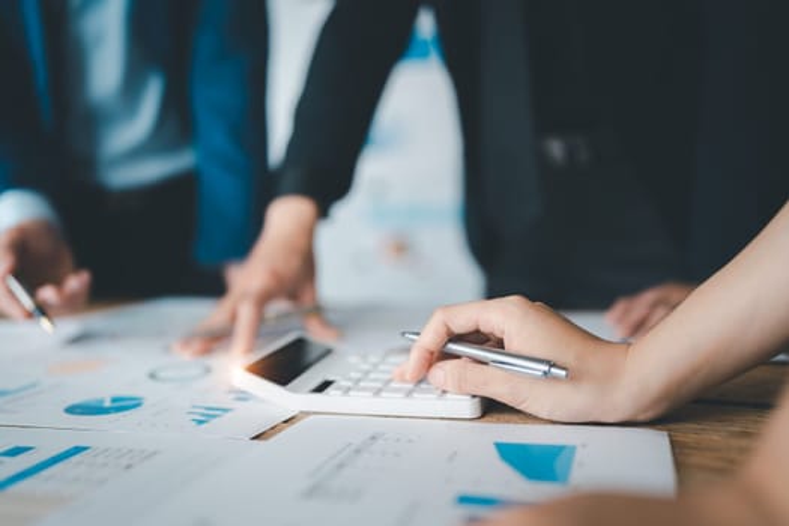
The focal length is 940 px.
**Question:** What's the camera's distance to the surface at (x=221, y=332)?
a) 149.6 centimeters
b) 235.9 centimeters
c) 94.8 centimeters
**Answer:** c) 94.8 centimeters

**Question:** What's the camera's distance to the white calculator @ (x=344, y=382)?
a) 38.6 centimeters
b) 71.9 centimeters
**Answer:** b) 71.9 centimeters

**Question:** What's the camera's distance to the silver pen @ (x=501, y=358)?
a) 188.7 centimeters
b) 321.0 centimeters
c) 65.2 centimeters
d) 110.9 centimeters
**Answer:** c) 65.2 centimeters

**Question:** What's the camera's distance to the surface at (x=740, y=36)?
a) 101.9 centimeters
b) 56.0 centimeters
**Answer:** a) 101.9 centimeters

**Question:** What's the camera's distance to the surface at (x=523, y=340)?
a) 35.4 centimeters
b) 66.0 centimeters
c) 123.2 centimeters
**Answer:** b) 66.0 centimeters

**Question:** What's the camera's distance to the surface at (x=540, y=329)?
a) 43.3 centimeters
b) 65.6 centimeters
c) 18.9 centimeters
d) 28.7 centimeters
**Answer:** b) 65.6 centimeters

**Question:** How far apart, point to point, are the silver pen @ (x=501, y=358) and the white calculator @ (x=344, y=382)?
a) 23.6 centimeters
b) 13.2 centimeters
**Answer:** b) 13.2 centimeters

